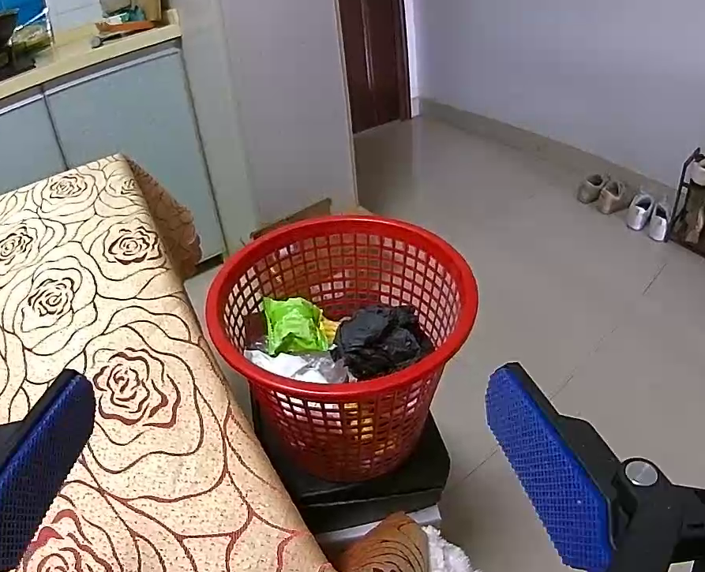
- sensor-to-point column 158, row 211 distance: 2.3 feet.
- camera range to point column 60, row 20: 4.1 feet.
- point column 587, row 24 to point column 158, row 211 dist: 5.7 feet.
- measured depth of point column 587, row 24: 5.0 feet.
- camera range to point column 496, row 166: 6.5 feet.
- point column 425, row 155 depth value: 6.9 feet.
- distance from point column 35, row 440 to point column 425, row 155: 7.0 feet.
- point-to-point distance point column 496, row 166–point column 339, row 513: 5.9 feet.
